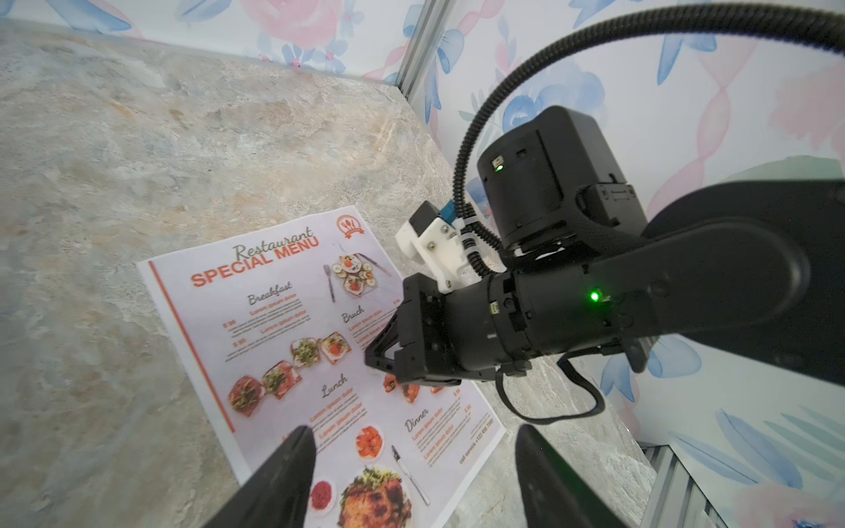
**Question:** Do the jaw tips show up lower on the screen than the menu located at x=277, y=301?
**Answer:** yes

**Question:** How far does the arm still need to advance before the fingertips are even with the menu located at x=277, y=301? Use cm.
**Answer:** 16.9

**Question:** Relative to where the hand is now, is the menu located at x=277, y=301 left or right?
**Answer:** left

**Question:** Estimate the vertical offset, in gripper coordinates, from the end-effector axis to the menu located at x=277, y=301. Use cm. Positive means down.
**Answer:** 6.1

